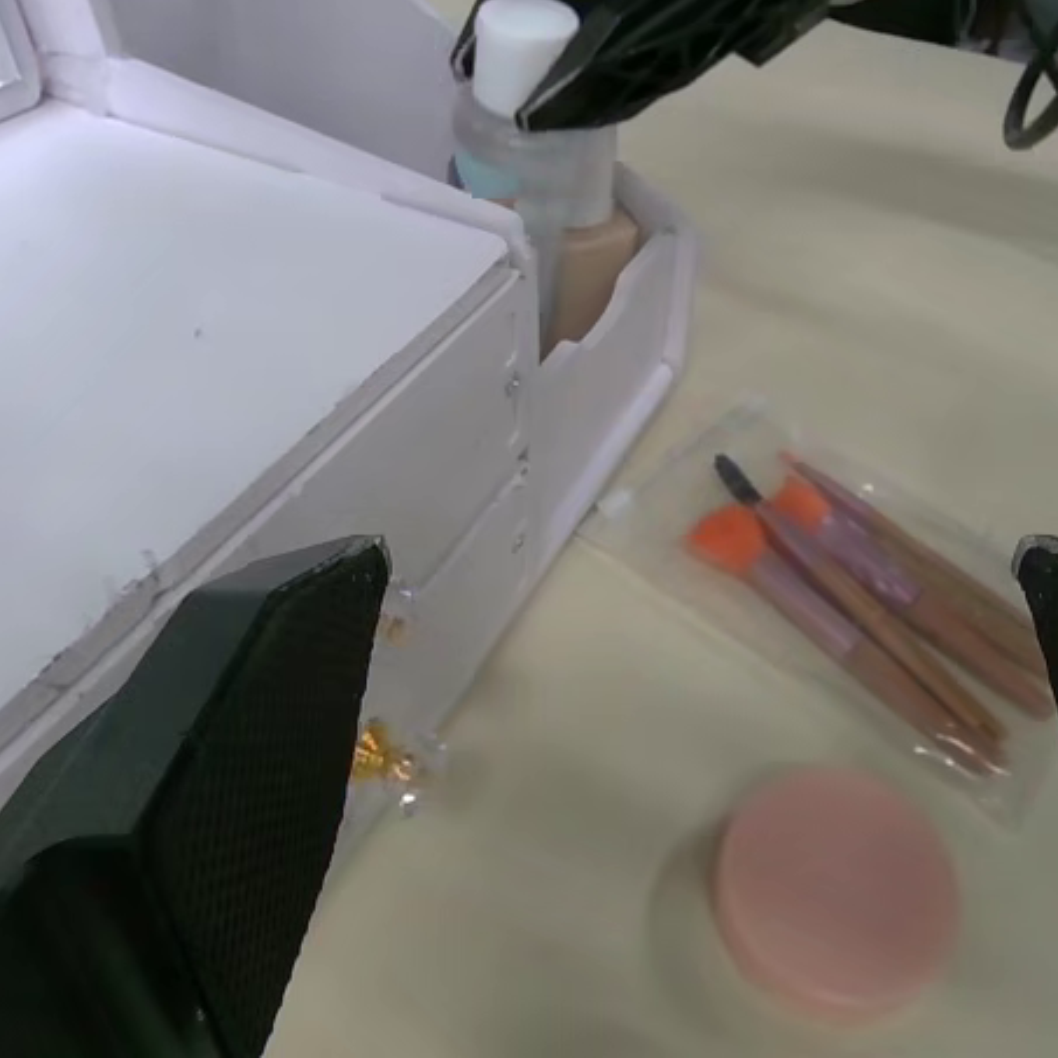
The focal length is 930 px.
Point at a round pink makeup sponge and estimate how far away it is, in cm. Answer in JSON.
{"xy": [837, 893], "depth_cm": 20.1}
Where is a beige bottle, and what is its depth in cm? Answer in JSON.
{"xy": [603, 239], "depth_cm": 27.7}
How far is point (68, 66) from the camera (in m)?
0.201
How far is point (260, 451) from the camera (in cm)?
13.4
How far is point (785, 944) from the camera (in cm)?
19.1
